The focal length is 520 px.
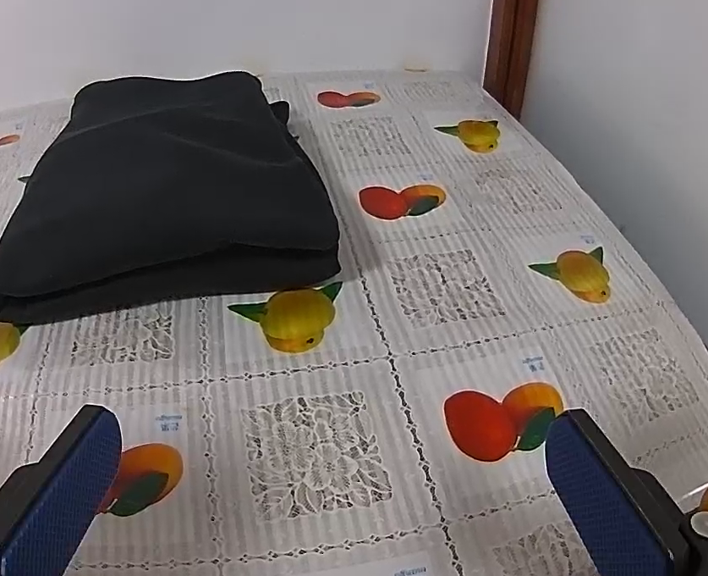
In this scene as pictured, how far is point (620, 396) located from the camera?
342mm

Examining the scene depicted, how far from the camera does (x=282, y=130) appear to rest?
0.461 meters

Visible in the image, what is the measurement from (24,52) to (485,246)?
689 mm

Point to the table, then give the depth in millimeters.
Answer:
[323,451], 306 millimeters

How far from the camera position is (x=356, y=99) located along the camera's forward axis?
2.194 ft

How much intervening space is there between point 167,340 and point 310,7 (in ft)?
1.830

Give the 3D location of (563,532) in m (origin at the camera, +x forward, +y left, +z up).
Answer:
(0.266, -0.123, -0.144)

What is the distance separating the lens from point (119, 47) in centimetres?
64.6

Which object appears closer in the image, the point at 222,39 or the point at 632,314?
the point at 632,314

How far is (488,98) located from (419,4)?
19.0 centimetres

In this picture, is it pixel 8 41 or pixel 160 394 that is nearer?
pixel 160 394

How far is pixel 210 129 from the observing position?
17.38 inches

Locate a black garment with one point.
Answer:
[175,205]

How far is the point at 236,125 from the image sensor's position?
45.2 cm

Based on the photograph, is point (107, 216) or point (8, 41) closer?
point (107, 216)

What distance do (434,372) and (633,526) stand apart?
280 mm

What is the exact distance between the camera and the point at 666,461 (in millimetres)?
291

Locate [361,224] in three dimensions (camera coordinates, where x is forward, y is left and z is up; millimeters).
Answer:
(464, -7, 56)

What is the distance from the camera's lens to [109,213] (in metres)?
0.353
